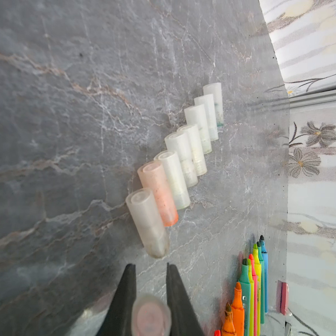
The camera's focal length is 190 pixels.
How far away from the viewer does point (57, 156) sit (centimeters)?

It's about 7.3 centimeters away.

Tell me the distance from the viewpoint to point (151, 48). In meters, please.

Approximately 0.118 meters.

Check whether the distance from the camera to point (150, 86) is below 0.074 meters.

No

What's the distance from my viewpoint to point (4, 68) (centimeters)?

Roughly 5.9 centimeters.

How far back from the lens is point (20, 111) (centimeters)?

Depth: 6.3 centimeters.

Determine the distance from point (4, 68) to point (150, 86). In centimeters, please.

Best guess: 7.6 centimeters.

